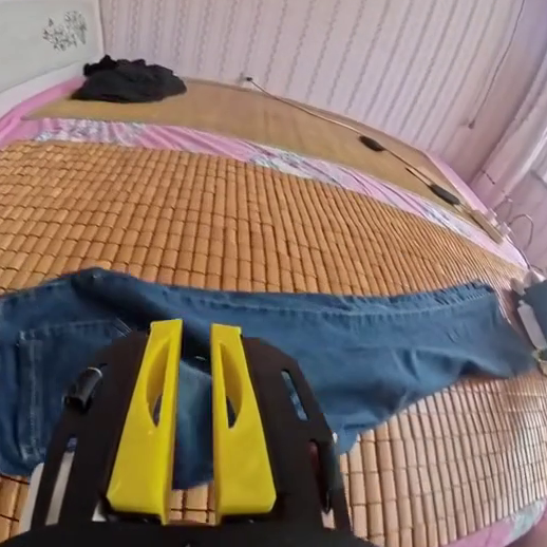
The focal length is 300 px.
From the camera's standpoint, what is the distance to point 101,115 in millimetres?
878

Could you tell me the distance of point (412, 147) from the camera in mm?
1921

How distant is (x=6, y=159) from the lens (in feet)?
1.833

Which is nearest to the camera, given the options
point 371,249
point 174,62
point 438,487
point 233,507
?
point 233,507

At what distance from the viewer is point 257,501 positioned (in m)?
0.055

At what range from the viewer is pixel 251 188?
72.4 cm

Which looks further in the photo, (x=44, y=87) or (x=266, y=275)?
(x=44, y=87)

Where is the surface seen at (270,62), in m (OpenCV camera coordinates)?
(0.049, -1.230, 1.546)

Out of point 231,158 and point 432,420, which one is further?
point 231,158

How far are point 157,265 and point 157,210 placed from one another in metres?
0.158

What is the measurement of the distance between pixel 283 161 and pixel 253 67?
1076 millimetres

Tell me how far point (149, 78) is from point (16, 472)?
1.509 metres

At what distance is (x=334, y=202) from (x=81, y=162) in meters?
0.666

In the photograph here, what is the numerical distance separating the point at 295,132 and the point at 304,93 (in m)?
0.730

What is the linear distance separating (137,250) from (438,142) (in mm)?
2263

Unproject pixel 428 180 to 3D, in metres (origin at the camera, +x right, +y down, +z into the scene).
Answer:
(0.795, -0.484, 1.420)

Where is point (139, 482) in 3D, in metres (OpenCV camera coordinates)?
(-0.029, 0.047, 0.052)

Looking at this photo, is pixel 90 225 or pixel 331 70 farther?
pixel 331 70

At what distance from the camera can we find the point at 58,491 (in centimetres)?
4.3

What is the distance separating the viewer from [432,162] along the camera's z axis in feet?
5.915

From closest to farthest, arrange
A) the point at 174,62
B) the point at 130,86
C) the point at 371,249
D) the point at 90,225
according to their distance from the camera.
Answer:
the point at 90,225
the point at 371,249
the point at 130,86
the point at 174,62

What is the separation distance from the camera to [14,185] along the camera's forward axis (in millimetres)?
495

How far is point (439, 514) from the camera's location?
318 millimetres
